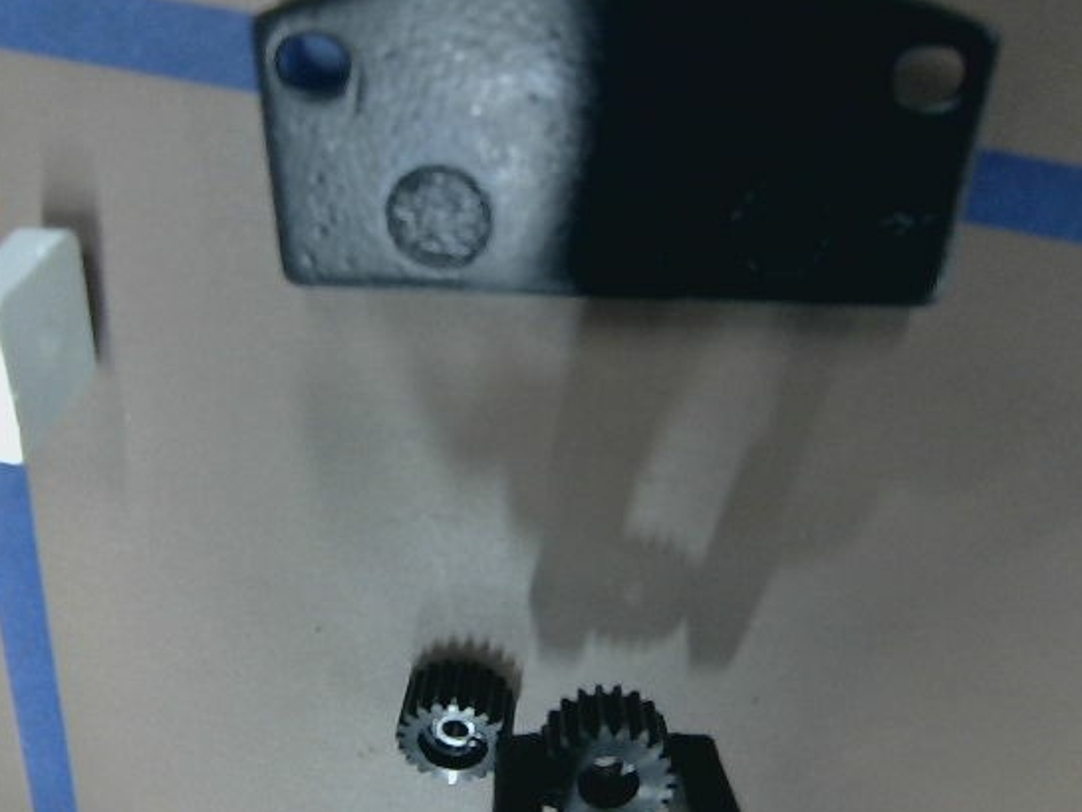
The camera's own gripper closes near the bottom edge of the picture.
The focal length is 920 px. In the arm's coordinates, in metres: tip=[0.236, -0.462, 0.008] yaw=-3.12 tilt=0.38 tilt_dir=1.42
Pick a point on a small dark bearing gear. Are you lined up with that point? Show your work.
Small dark bearing gear: at (602, 771)
Going straight down, the gripper lands at: (604, 792)
Offset right in the picture ~ -0.001 m
Offset up in the picture ~ 0.009 m
Picture right, in the arm's axes = (cos(yaw), sin(yaw)) = (cos(-3.12), sin(-3.12)) = (-1.000, -0.022)
Picture up, in the arm's axes = (-sin(yaw), cos(yaw)) = (0.022, -1.000)
Move = offset right * picture right + offset up * picture up = -0.001 * (-1.000, -0.022) + 0.009 * (0.022, -1.000) = (0.001, -0.009) m
New position = tip + move = (0.236, -0.462) + (0.001, -0.009) = (0.237, -0.471) m
Distance to move = sqrt(0.001**2 + (-0.009)**2) = 0.009 m
Lined up (within 0.02 m)? 0.009 < 0.02, so yes
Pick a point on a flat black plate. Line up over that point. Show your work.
Flat black plate: at (606, 153)
Going straight down, the gripper lands at: (604, 792)
Offset right in the picture ~ -0.001 m
Offset up in the picture ~ 0.106 m
Picture right, in the arm's axes = (cos(yaw), sin(yaw)) = (cos(-3.12), sin(-3.12)) = (-1.000, -0.022)
Picture up, in the arm's axes = (-sin(yaw), cos(yaw)) = (0.022, -1.000)
Move = offset right * picture right + offset up * picture up = -0.001 * (-1.000, -0.022) + 0.106 * (0.022, -1.000) = (0.003, -0.106) m
New position = tip + move = (0.236, -0.462) + (0.003, -0.106) = (0.239, -0.568) m
Distance to move = sqrt(0.003**2 + (-0.106)**2) = 0.106 m
Lined up already (within 0.02 m)? 0.106 >= 0.02, so no
